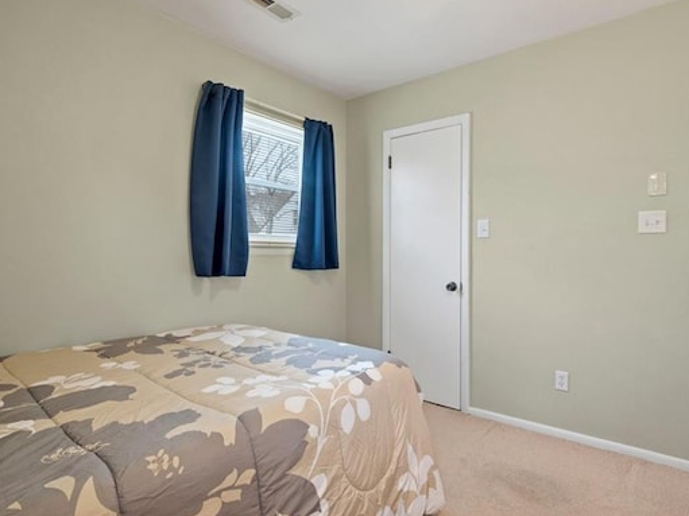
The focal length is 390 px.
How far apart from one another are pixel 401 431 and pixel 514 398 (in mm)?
1443

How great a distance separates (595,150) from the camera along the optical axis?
7.20 ft

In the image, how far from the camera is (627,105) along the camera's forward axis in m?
2.09

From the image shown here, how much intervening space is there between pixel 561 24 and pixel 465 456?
254cm

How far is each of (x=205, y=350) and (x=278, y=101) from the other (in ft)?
6.31

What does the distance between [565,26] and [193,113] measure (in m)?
2.27

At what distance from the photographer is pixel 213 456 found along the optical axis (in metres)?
0.97

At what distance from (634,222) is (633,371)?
0.83 metres

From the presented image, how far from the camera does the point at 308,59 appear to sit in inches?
109

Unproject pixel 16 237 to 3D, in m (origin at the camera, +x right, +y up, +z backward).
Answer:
(-1.44, 0.09, -1.86)

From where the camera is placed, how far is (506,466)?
6.49 ft

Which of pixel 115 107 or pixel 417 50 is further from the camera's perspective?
pixel 417 50

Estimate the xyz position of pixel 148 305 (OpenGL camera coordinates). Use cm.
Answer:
(-108, -26, -227)

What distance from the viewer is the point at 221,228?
247cm

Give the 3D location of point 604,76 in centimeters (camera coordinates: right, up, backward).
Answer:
(151, 105, -217)

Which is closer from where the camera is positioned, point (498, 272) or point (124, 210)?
point (124, 210)

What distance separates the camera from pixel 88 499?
2.59ft

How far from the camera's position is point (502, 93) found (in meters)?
2.57

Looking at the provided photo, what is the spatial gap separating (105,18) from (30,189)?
96 centimetres

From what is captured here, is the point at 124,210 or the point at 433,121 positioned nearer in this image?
the point at 124,210

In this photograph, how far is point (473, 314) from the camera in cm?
270
